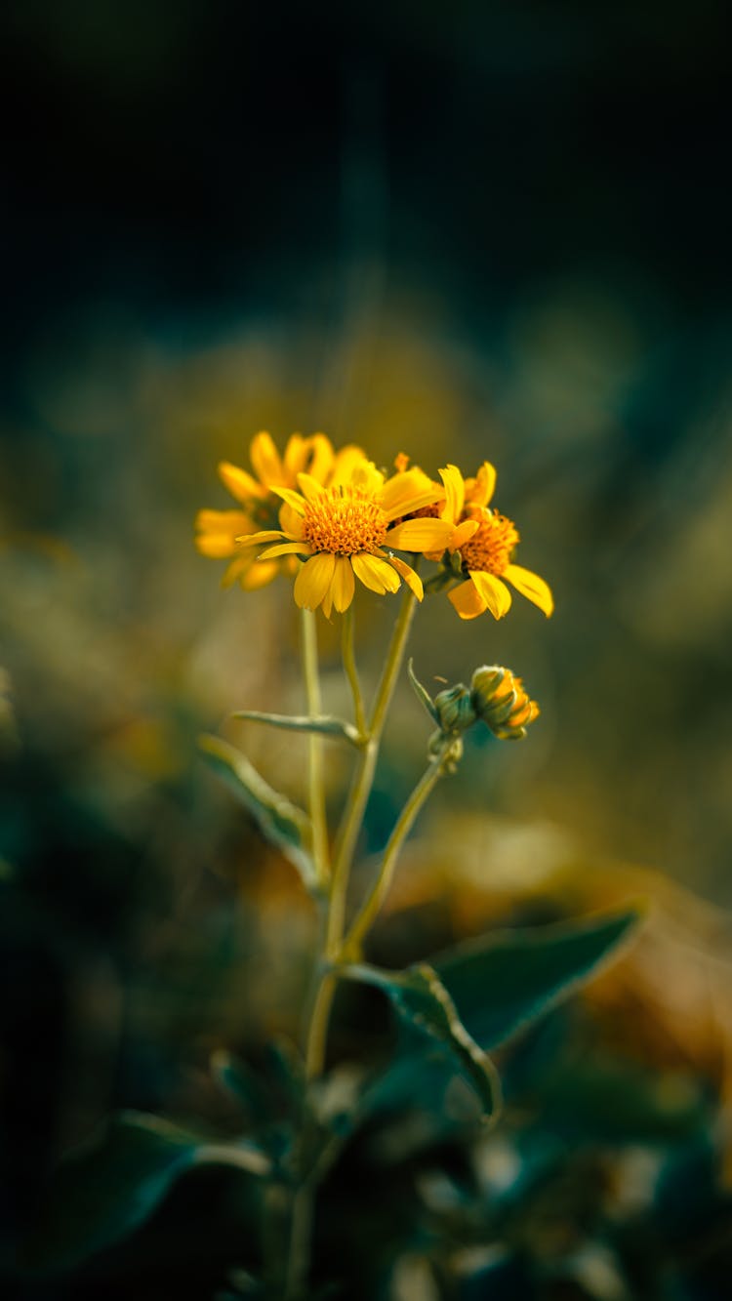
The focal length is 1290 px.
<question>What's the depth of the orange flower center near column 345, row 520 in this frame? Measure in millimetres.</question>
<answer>236 mm</answer>
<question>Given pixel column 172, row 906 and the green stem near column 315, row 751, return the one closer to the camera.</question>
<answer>The green stem near column 315, row 751</answer>
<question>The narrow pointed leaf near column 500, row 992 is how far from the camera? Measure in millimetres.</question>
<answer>279 mm</answer>
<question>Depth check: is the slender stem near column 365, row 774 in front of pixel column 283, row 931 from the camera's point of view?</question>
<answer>Yes</answer>
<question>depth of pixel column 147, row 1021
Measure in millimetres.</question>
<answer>366 mm</answer>
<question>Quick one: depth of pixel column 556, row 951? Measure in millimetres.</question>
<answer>280 mm</answer>
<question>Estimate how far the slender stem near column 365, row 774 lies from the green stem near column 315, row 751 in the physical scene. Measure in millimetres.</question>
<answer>19 mm</answer>
